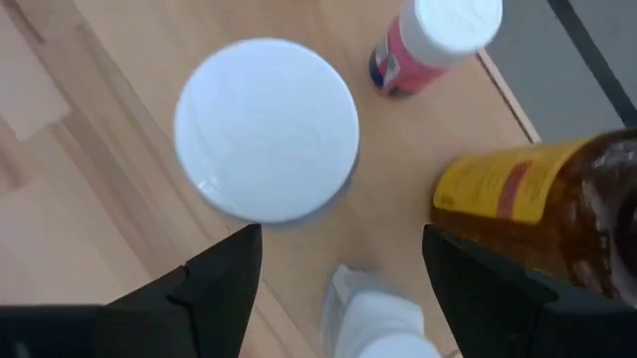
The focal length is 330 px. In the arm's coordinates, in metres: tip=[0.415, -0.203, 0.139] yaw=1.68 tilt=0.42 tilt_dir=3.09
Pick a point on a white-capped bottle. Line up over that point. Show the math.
White-capped bottle: pixel (416, 58)
Spot straight below the gripper: (321, 218)
Offset right in the picture ~ 0.039 m
Offset up in the picture ~ 0.077 m
Picture right, in the arm's axes = (cos(yaw), sin(yaw)) = (cos(1.68), sin(1.68)) = (-0.109, 0.994)
Picture up, in the arm's axes = (-sin(yaw), cos(yaw)) = (-0.994, -0.109)
Move = offset right * picture right + offset up * picture up = 0.039 * (-0.109, 0.994) + 0.077 * (-0.994, -0.109) = (-0.081, 0.030) m
Goal = tip + move = (0.415, -0.203) + (-0.081, 0.030) = (0.334, -0.173) m
Length of the move = sqrt((-0.081)**2 + 0.030**2) = 0.086 m
Lined up before the move (within 0.02 m)? 0.086 >= 0.02, so no
